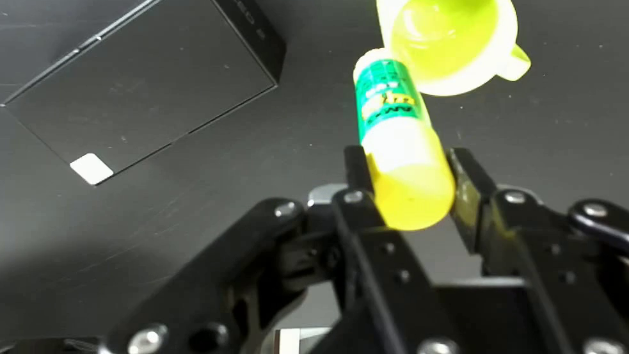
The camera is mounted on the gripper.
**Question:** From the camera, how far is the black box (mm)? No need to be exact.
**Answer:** It's 355 millimeters away.

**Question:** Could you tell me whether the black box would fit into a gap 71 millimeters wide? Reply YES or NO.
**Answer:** NO

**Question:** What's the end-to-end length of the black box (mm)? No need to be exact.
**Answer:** I make the black box about 209 millimeters.

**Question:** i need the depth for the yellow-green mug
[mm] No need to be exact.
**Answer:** 391 millimeters or so.

